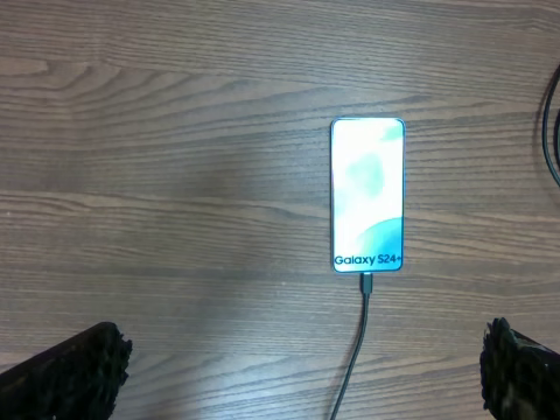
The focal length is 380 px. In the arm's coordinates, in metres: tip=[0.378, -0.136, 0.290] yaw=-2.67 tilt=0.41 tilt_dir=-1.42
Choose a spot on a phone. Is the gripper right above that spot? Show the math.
Phone: pixel (366, 138)
Where the gripper would land: (268, 222)
Error right in the image ≈ 0.098 m
Error up in the image ≈ 0.087 m
Image right, in the arm's axes = (cos(yaw), sin(yaw)) = (cos(-2.67), sin(-2.67)) = (-0.891, -0.454)
Image up, in the arm's axes = (-sin(yaw), cos(yaw)) = (0.454, -0.891)
Move = error right · image right + error up · image up = 0.098 · (-0.891, -0.454) + 0.087 · (0.454, -0.891) = (-0.048, -0.122) m
New position = tip + move = (0.378, -0.136) + (-0.048, -0.122) = (0.330, -0.258) m
Length of the move = √((-0.048)² + (-0.122)²) = 0.131 m
Lined up (within 0.02 m)? 0.131 ≥ 0.02, so no
